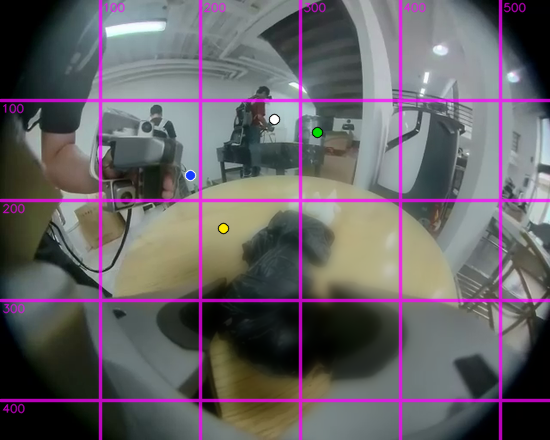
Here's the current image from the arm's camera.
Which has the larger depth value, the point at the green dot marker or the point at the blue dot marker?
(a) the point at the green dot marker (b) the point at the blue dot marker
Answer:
(b) the point at the blue dot marker
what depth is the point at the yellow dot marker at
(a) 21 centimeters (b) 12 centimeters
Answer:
(a) 21 centimeters
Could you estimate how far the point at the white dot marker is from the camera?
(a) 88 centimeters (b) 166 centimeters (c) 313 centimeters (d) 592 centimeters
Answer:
(c) 313 centimeters
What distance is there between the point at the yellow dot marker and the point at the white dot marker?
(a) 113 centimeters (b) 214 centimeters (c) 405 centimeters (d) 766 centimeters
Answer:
(c) 405 centimeters
